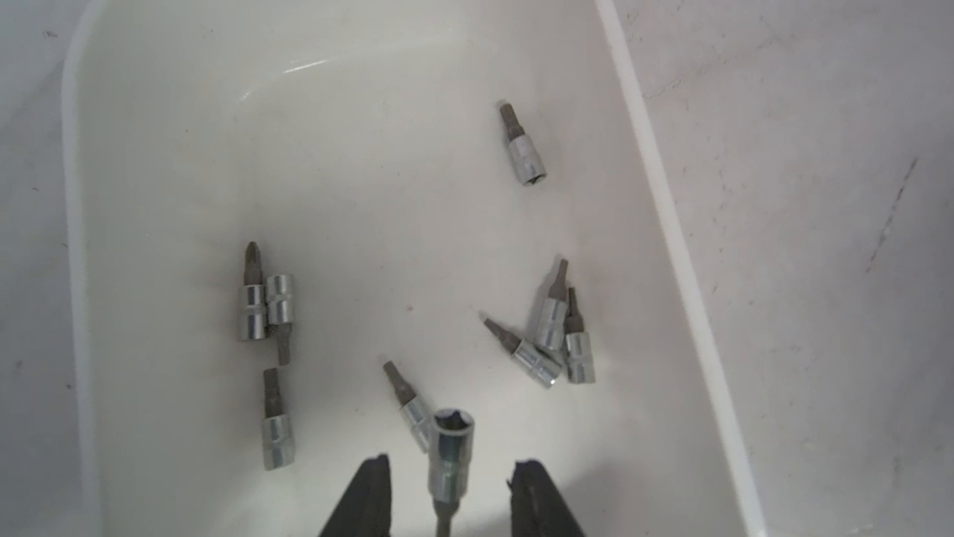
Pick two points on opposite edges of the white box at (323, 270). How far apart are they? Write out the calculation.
Real span ≈ 16.7 cm
Endpoints: (71, 288), (685, 245)
Span in pixels = √((685 − 71)² + (288 − 245)²) = 616 px
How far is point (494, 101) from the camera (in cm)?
19.3
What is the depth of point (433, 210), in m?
0.186
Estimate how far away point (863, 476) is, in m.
0.170
